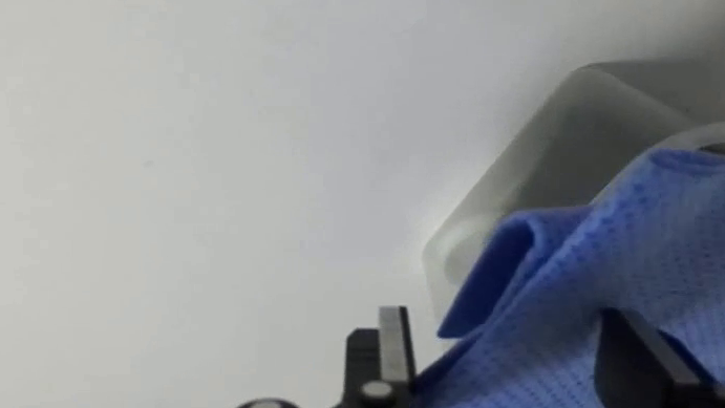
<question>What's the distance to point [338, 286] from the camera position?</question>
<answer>26.4 cm.</answer>
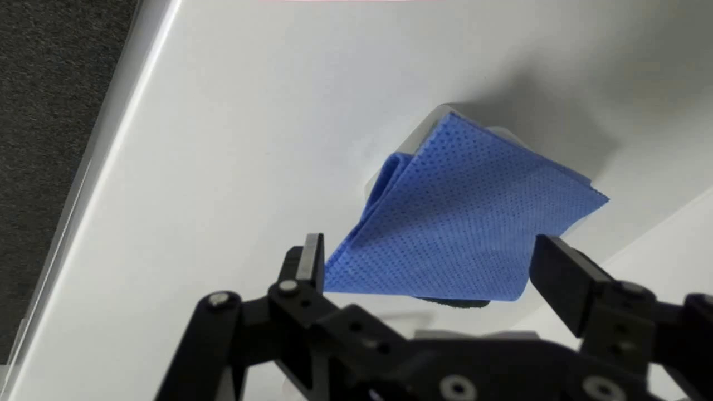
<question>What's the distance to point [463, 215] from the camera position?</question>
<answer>21.0 cm.</answer>
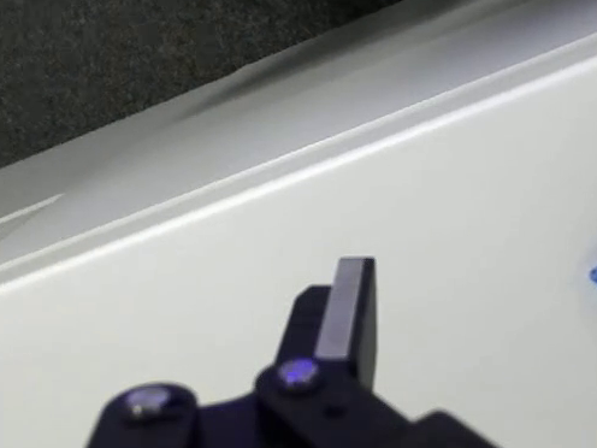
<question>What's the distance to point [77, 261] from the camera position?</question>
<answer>43.6 cm.</answer>
